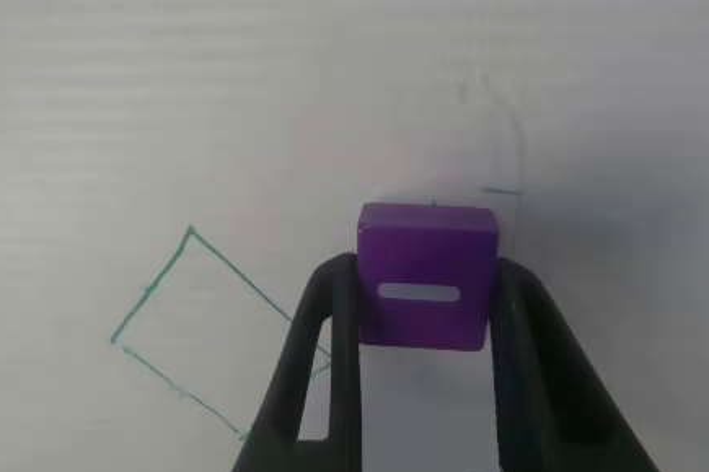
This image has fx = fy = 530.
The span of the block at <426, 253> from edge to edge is 29mm.
